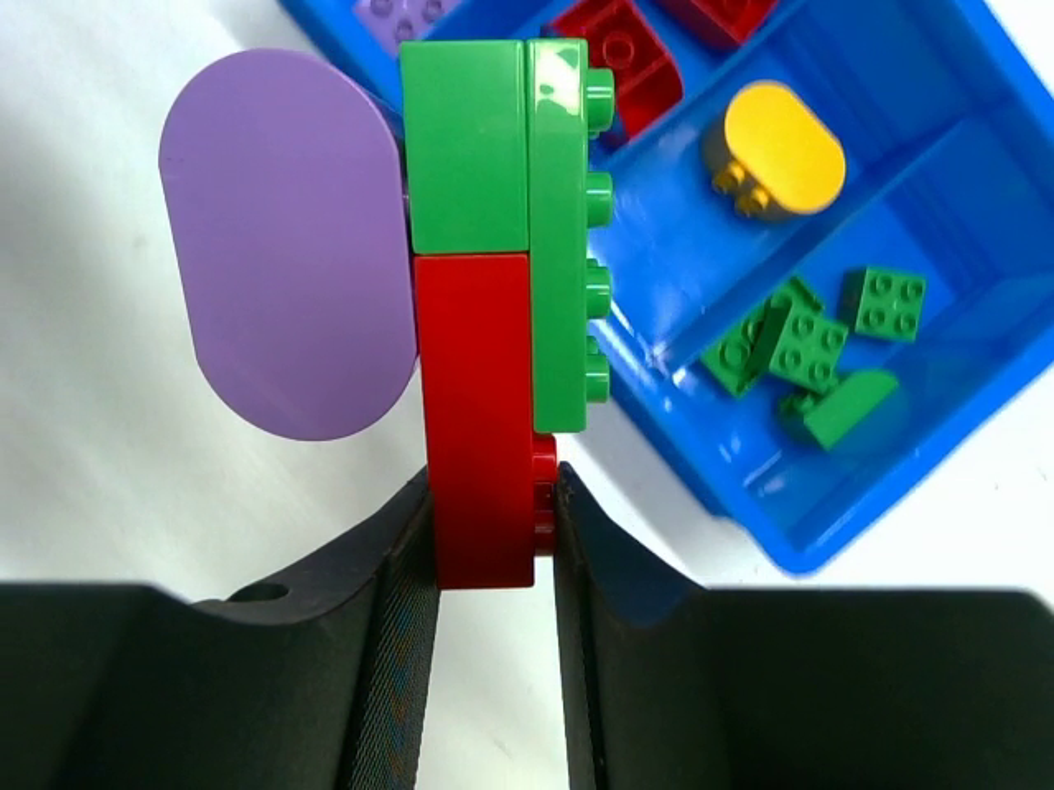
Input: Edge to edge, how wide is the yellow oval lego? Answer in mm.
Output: 61
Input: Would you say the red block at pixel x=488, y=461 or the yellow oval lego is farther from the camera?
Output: yellow oval lego
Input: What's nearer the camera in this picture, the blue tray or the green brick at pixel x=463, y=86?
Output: green brick
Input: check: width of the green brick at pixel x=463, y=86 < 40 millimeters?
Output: Yes
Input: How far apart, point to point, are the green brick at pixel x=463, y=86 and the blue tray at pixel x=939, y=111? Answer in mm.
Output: 270
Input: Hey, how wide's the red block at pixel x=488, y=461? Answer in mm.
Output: 19
